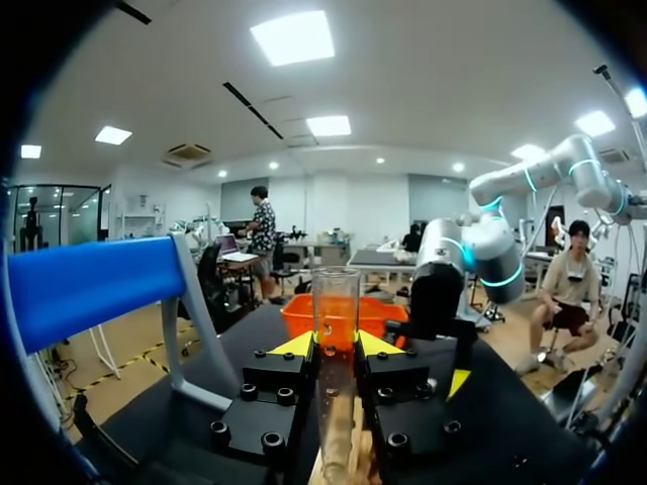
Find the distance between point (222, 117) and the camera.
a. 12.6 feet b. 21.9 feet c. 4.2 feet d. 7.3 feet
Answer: d.
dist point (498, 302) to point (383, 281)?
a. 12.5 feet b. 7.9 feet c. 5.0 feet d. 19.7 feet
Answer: a.
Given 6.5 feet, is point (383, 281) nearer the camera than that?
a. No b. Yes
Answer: a.
